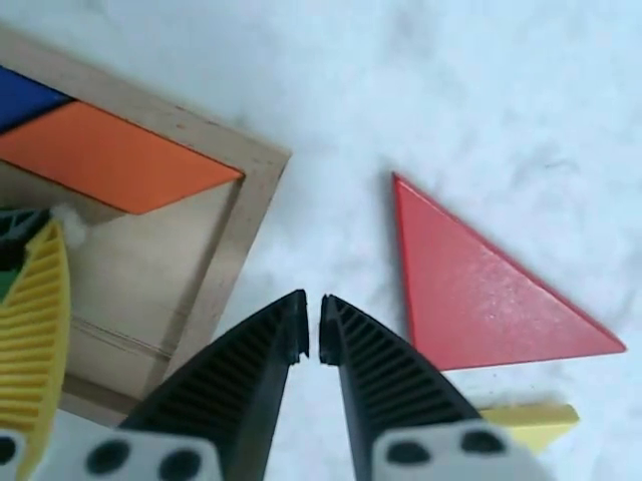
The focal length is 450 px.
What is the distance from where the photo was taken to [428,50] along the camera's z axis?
12.0cm

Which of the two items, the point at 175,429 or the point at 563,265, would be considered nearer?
the point at 175,429

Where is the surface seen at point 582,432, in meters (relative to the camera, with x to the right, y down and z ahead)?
(0.094, 0.072, 0.169)

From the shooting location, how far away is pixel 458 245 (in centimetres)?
13.2

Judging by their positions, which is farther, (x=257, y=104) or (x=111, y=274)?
(x=111, y=274)

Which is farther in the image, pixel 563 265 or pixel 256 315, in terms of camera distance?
pixel 563 265

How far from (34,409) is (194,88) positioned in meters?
0.088

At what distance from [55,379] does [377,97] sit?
0.353ft

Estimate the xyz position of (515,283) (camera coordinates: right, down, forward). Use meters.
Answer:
(0.055, 0.013, 0.136)

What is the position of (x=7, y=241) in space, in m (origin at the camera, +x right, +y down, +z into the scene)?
(-0.085, 0.000, 0.119)

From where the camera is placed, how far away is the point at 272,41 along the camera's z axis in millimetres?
120

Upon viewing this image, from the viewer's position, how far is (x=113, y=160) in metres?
0.124

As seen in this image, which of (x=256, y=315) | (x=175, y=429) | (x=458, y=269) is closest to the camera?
(x=175, y=429)

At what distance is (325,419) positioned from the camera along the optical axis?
0.170 meters

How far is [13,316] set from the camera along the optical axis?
111 millimetres

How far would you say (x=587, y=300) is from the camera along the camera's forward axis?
5.81 inches

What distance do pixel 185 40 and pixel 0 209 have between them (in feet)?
0.249

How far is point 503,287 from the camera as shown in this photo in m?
0.137

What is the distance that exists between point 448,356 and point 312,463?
7.6 cm

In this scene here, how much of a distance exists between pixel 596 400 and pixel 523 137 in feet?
0.335

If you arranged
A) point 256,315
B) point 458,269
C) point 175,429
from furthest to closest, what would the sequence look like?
point 458,269, point 256,315, point 175,429

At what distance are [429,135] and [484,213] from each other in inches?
1.17

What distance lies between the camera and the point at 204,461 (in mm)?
72
